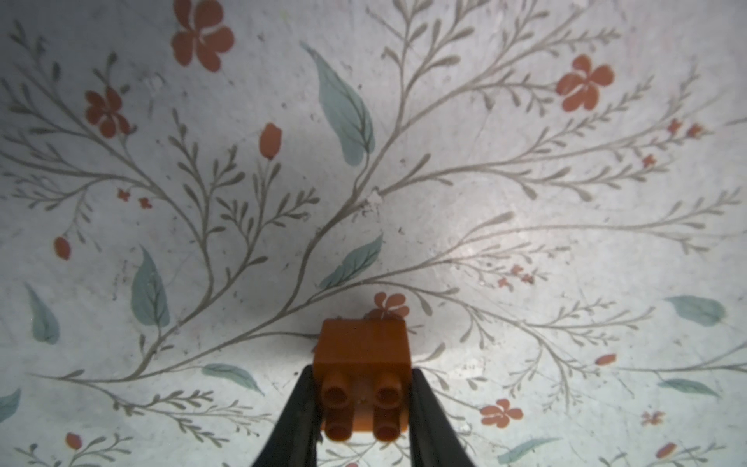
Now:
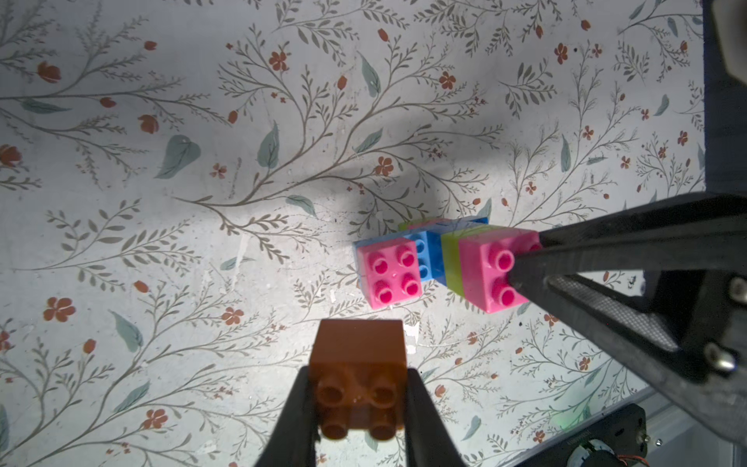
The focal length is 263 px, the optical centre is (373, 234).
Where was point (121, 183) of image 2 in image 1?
out of view
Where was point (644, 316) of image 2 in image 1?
out of view
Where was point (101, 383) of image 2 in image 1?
[297, 228]
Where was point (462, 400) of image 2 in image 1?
out of view
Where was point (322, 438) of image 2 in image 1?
on the gripper
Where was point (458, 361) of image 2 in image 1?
out of view
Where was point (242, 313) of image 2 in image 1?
[609, 79]
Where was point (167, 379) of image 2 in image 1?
[416, 235]
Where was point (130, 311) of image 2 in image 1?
[349, 51]
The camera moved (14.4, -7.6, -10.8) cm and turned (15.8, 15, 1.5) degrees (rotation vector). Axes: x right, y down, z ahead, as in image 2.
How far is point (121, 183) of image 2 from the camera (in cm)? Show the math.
Match in image 1: out of view, so can't triangulate
Estimated depth ~ 17.5 cm
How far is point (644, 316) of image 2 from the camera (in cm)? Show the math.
Match in image 1: out of view, so can't triangulate
Estimated depth ~ 12.2 cm
